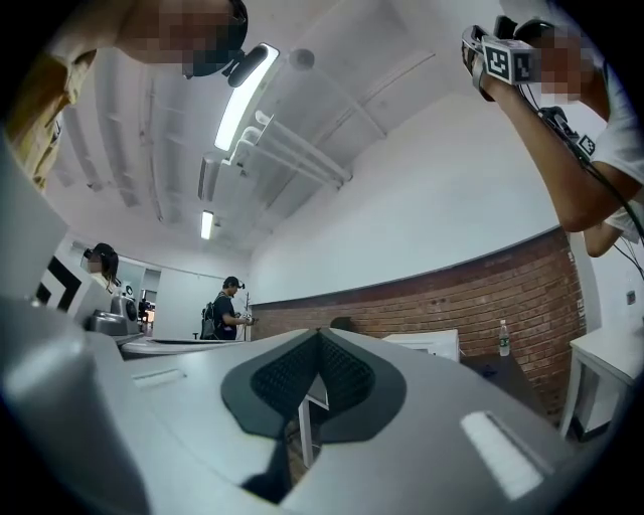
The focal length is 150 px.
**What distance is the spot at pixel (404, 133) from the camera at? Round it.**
132 centimeters

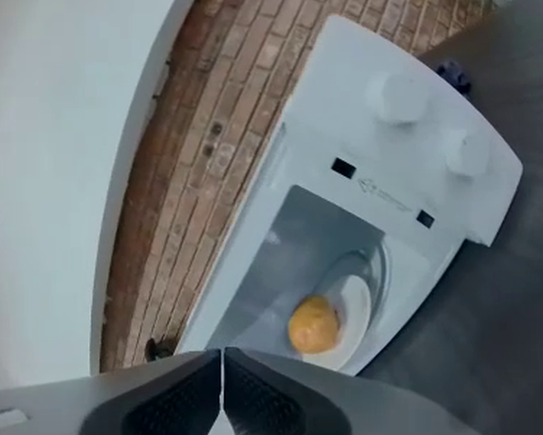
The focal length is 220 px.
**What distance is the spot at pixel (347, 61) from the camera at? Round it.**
15 centimeters

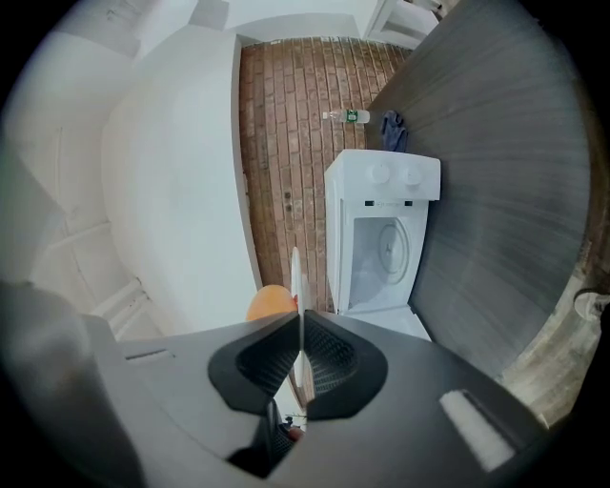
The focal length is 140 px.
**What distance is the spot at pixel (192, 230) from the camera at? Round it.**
72 centimeters

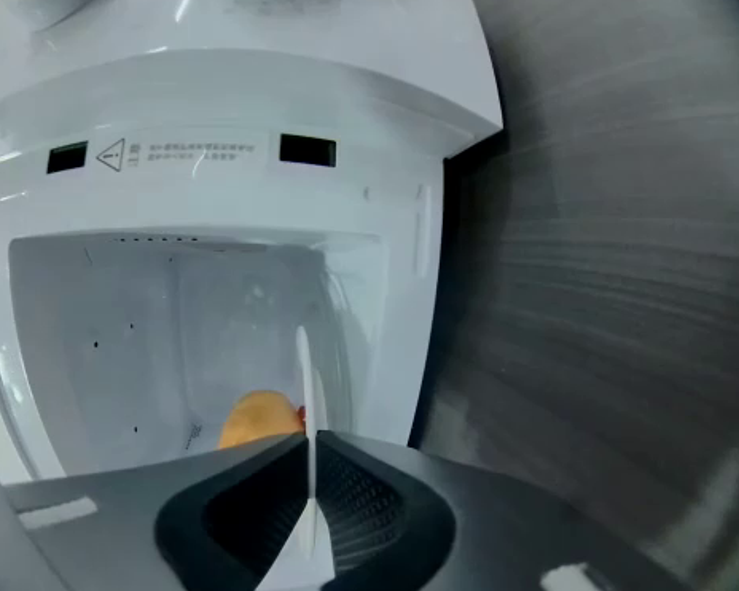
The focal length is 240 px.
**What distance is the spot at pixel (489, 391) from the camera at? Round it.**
10 centimeters

